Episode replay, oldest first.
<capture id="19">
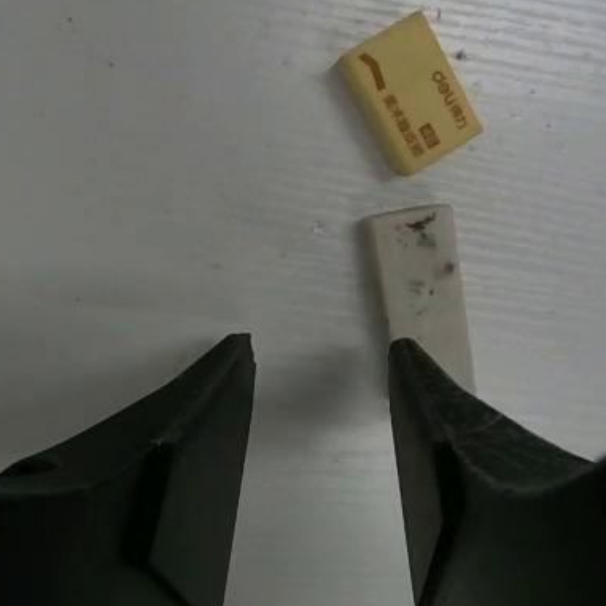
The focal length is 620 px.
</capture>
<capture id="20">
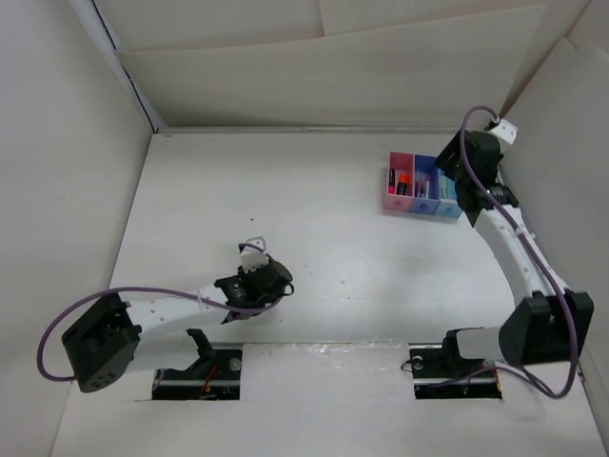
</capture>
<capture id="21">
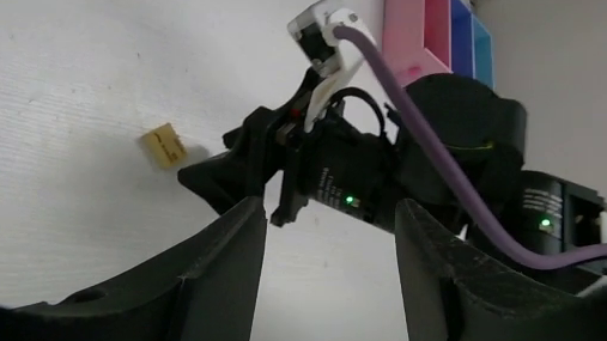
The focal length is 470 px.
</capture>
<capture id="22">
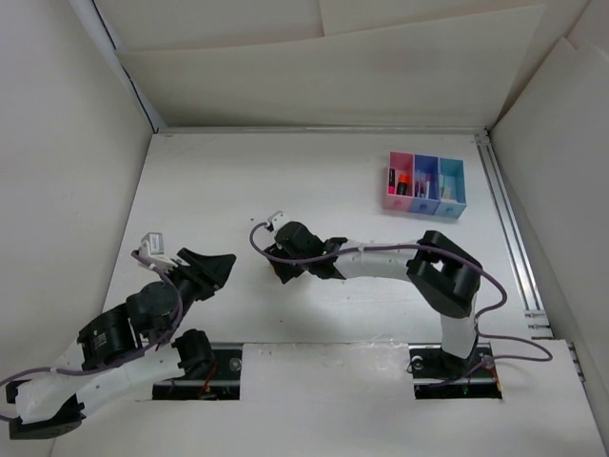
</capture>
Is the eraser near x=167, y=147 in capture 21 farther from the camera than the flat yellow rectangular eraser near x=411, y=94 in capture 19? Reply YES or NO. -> YES
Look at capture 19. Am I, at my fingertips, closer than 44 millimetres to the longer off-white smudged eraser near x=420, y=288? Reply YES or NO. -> YES
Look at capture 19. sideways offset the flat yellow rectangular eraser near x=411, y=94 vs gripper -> right: 22 millimetres
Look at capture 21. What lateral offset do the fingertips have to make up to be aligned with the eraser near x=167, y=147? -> left: 137 millimetres
